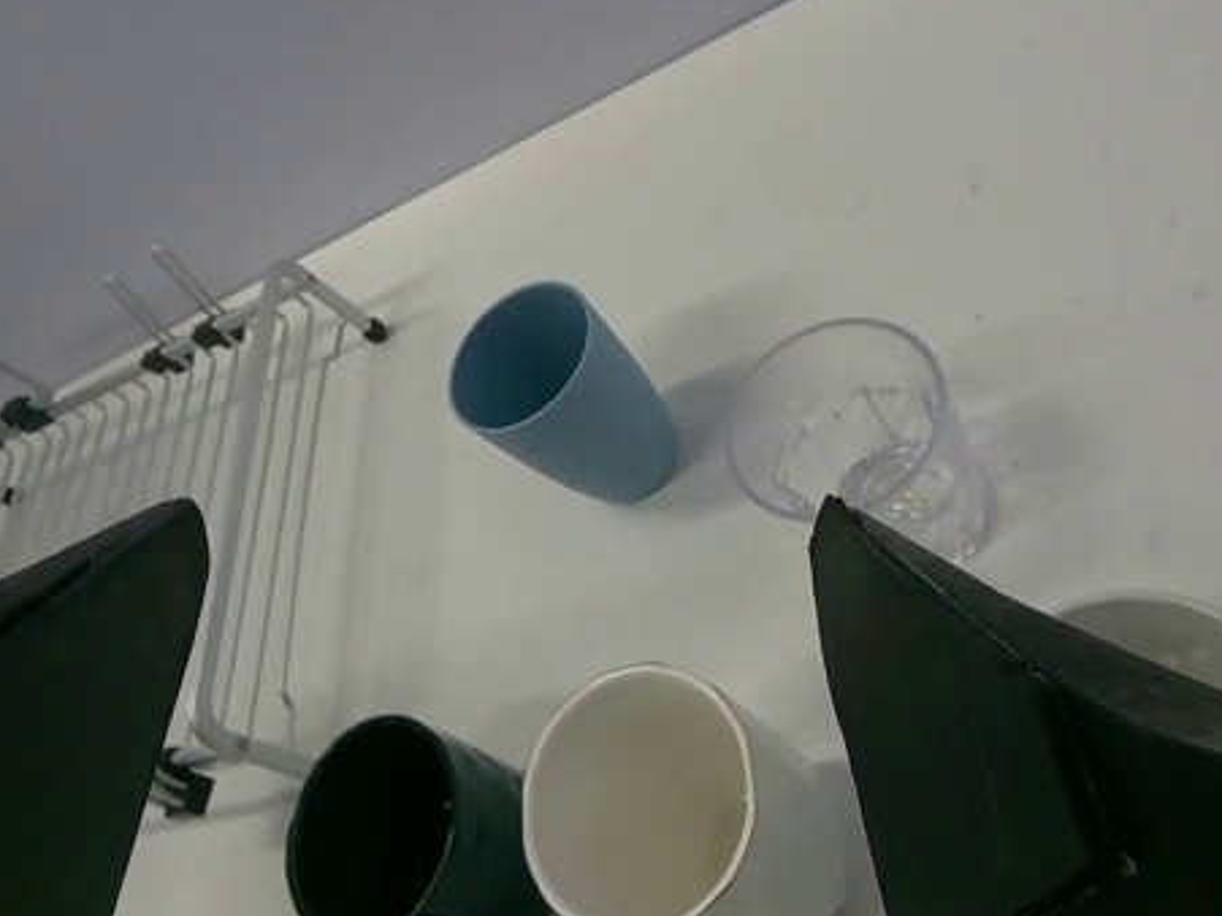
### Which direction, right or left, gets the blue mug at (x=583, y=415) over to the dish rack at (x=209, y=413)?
left

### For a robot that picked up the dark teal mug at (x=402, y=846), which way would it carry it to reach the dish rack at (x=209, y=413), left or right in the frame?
left

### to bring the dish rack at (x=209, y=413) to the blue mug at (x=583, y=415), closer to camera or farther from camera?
closer

